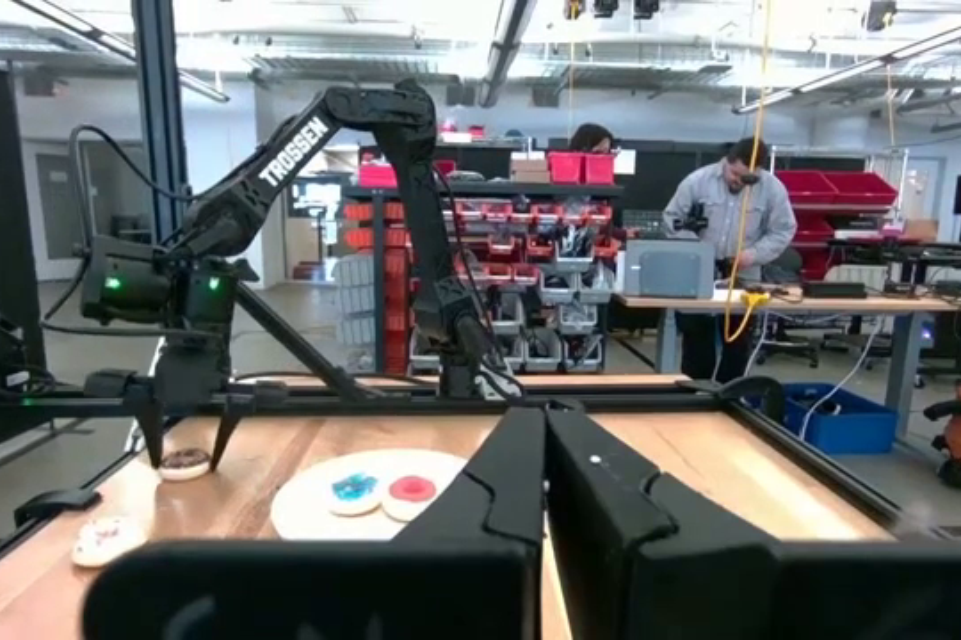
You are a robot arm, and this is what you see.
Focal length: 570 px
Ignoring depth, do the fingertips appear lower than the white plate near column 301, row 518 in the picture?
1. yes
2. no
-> 2
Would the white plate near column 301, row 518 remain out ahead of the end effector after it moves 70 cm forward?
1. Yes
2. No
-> 2
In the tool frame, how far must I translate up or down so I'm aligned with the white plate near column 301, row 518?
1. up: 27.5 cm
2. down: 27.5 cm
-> 2
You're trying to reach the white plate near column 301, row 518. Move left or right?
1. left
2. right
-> 1
